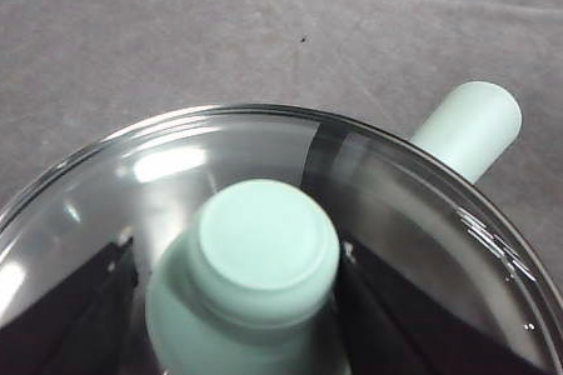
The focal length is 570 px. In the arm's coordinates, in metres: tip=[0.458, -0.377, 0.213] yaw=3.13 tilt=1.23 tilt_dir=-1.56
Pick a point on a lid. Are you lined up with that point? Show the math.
Lid: at (140, 183)
Where the gripper would land, going straight down: (236, 250)
Gap right in the image ~ -0.035 m
Gap up in the image ~ 0.059 m
Image right, in the arm's axes = (cos(yaw), sin(yaw)) = (cos(3.13), sin(3.13)) = (-1.000, 0.012)
Image up, in the arm's axes = (-sin(yaw), cos(yaw)) = (-0.012, -1.000)
Move = gap right * image right + gap up * image up = -0.035 * (-1.000, 0.012) + 0.059 * (-0.012, -1.000) = (0.034, -0.059) m
Goal = tip + move = (0.458, -0.377) + (0.034, -0.059) = (0.492, -0.436) m
Distance to move = sqrt(0.034**2 + (-0.059)**2) = 0.068 m
Lined up (within 0.02 m)? 0.068 >= 0.02, so no
